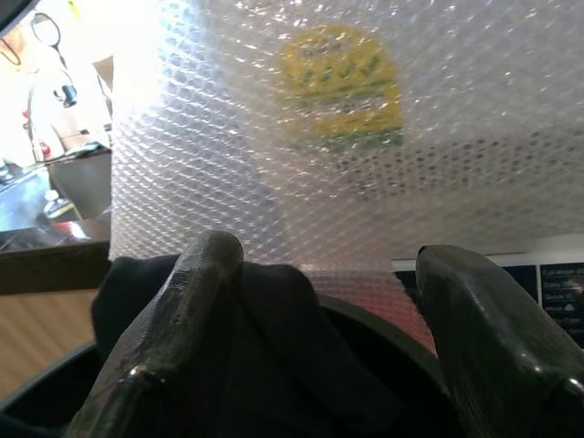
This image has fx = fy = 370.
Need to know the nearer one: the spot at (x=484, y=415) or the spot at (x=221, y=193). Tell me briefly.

Closer: the spot at (x=484, y=415)

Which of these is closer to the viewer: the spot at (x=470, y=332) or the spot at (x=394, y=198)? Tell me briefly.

The spot at (x=470, y=332) is closer.

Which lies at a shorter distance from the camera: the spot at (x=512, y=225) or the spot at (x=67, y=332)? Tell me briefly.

The nearer one is the spot at (x=512, y=225).

